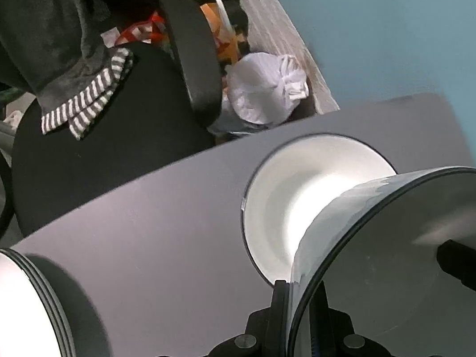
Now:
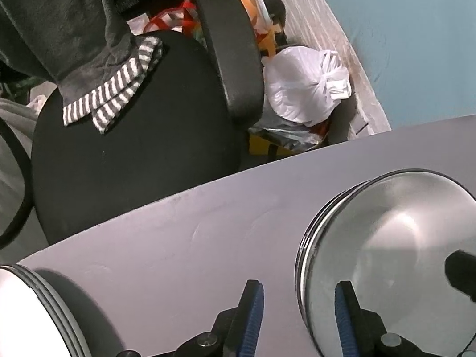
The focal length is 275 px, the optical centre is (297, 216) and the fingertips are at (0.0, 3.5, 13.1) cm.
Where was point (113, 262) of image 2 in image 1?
[95, 242]
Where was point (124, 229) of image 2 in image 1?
[105, 207]
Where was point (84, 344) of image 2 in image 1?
[67, 325]
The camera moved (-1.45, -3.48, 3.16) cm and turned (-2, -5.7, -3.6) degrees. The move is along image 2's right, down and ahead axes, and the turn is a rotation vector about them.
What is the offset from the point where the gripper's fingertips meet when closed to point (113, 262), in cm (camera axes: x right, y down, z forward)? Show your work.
Match in image 1: (95, 242)
Lens distortion: too large to triangulate
Estimated depth ≈ 18.9 cm
Right of the camera ≈ -15.3 cm
Down from the camera ≈ 3.8 cm
From the fingertips = (right, down, depth) − fingertips = (-15.3, 3.8, 18.9) − (0.0, 3.5, 13.1) = (-15.3, 0.3, 5.8) cm
Would the fingertips close on that exact spot? no
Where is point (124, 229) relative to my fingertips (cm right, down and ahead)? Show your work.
Match in image 1: (105, 207)
Lens distortion: too large to triangulate
Estimated depth ≈ 19.1 cm
Right of the camera ≈ -14.1 cm
Down from the camera ≈ 1.0 cm
From the fingertips = (right, down, depth) − fingertips = (-14.1, 1.0, 19.1) − (0.0, 3.5, 13.1) = (-14.1, -2.5, 6.0) cm
Would the fingertips close on that exact spot? no
